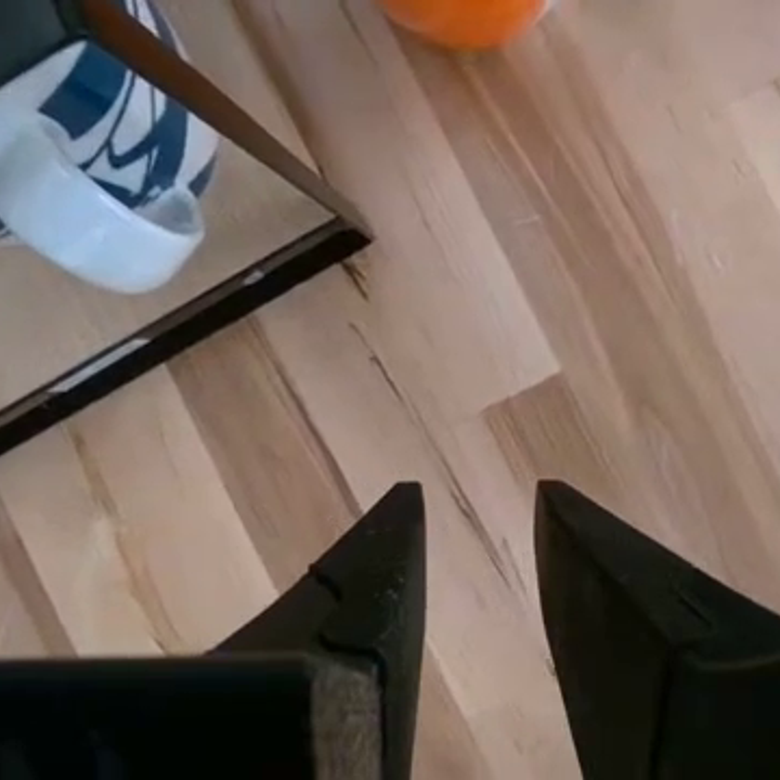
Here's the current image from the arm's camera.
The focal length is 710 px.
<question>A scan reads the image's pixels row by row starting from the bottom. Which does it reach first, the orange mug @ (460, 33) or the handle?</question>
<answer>the handle</answer>
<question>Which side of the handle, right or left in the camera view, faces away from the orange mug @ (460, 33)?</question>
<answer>left</answer>
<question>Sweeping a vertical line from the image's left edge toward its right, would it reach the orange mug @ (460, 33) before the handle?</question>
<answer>no</answer>
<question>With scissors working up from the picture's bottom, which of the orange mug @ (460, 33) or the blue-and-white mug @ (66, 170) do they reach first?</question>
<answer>the blue-and-white mug</answer>
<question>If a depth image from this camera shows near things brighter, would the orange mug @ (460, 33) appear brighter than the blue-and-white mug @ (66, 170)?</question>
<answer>no</answer>
